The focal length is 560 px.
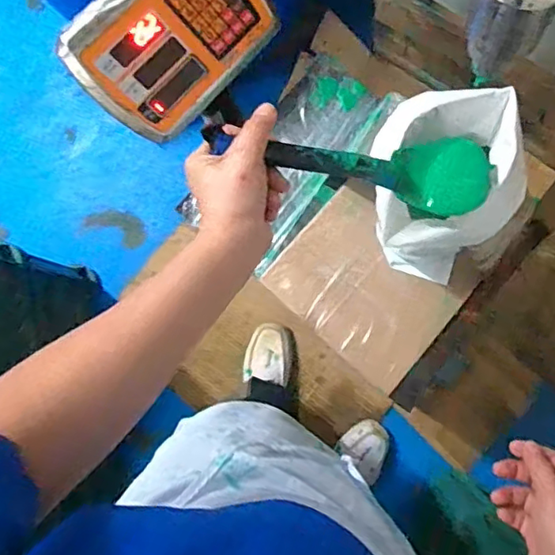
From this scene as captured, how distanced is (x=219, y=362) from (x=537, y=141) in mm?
796

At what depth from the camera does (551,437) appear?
123.1 cm

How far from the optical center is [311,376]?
1244mm

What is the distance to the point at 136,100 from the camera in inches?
26.39

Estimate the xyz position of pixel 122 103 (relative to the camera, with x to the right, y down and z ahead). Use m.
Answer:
(-0.176, -0.210, 0.666)

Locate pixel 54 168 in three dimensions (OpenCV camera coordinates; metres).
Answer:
(-0.525, -0.280, 1.422)

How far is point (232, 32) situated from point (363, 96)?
206 millimetres

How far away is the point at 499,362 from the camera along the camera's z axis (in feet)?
3.95

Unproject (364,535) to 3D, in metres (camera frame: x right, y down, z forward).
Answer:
(0.088, 0.236, 0.563)

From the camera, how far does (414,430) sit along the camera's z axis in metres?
1.17

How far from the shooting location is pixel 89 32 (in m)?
0.63

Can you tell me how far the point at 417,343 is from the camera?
0.72 metres

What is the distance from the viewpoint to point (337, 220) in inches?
29.18

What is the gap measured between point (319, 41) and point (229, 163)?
88.9cm

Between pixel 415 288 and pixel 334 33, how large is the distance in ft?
2.27

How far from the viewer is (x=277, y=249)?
76.0 centimetres
